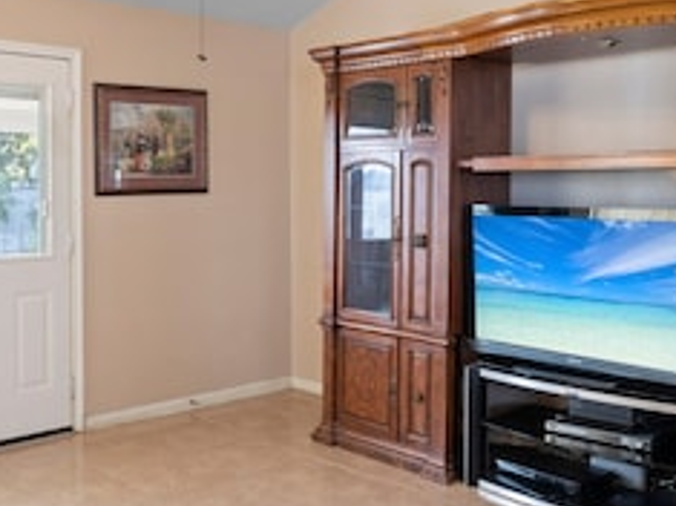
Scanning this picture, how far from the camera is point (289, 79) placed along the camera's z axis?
555cm

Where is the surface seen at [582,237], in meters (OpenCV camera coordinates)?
(0.97, -0.07, 3.56)

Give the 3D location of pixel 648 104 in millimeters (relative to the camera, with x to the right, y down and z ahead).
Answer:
(1358, -666, 3896)

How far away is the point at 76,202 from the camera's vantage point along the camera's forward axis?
178 inches

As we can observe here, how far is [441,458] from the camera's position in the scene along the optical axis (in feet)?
13.2

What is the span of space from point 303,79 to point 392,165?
162 centimetres

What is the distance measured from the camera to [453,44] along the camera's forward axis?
12.7 ft

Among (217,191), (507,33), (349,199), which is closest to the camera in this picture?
(507,33)

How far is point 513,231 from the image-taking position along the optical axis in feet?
12.4

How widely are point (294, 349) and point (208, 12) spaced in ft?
7.38

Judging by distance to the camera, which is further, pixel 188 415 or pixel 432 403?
pixel 188 415

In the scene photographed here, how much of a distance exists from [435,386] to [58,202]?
85.8 inches

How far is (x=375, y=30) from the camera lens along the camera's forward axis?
16.4 ft

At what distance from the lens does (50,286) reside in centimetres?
447

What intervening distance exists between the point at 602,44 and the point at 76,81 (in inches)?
104

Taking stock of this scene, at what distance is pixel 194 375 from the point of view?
516 cm

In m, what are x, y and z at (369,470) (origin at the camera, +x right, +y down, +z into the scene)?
(0.13, 1.03, 4.17)

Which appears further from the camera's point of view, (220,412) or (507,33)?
(220,412)

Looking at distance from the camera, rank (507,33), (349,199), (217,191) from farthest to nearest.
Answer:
(217,191) → (349,199) → (507,33)

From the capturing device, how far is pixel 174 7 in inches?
188

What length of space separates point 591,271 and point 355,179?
4.31 ft

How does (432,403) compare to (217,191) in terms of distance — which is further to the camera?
(217,191)

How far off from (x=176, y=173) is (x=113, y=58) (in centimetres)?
77
